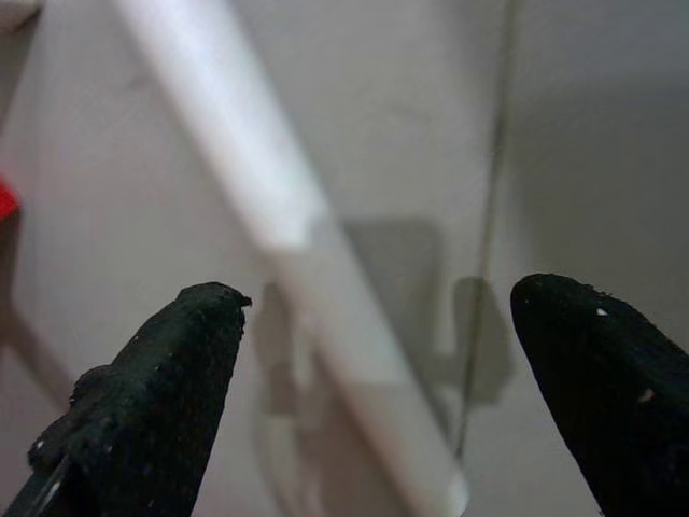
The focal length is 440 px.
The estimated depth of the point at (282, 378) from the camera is 183 millimetres.
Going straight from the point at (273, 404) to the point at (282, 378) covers 19 millimetres.
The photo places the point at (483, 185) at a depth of 124 millimetres.
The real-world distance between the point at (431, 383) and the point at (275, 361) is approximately 63 millimetres.
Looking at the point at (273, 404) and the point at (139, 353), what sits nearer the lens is the point at (139, 353).
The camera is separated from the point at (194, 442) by 74 millimetres.
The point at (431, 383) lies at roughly 158 millimetres from the camera.
